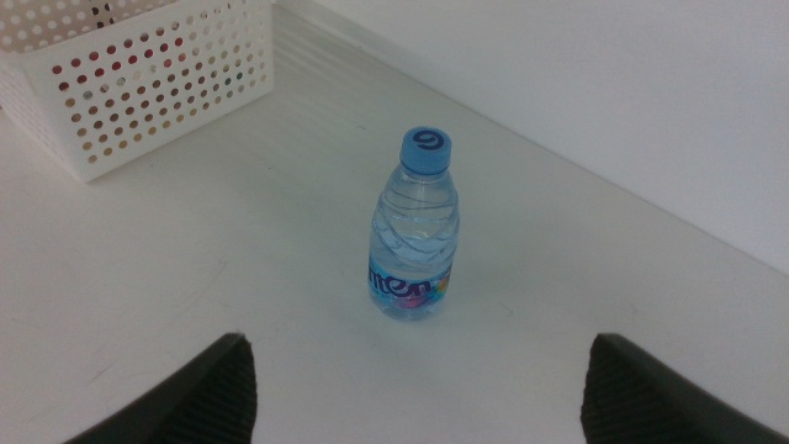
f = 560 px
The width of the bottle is 5.8 cm.
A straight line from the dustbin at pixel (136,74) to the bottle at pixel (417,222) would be 30.1 cm long.
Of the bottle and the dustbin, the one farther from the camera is the dustbin.
